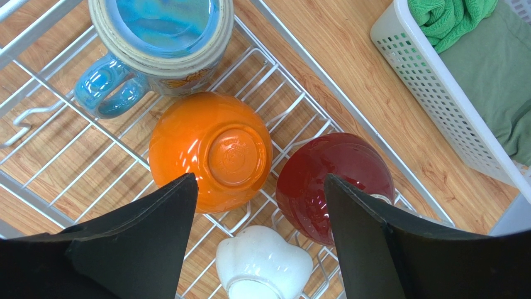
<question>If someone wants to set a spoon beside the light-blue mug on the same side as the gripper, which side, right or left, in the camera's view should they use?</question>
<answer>right</answer>
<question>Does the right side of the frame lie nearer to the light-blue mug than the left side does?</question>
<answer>no</answer>
